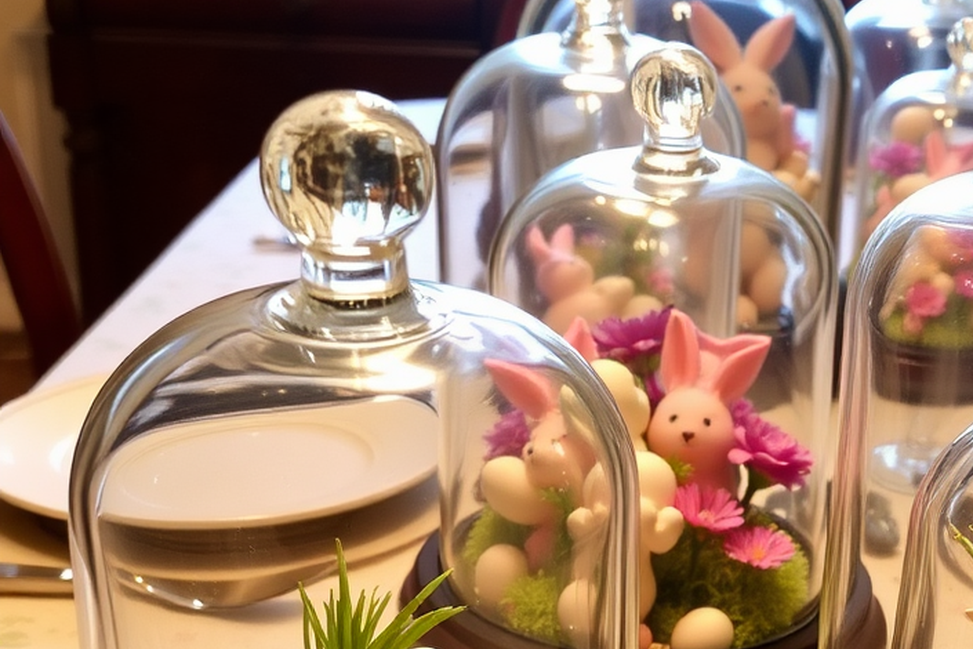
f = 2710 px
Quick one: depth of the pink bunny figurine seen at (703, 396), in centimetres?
The pink bunny figurine seen at (703, 396) sits about 95.4 cm away.

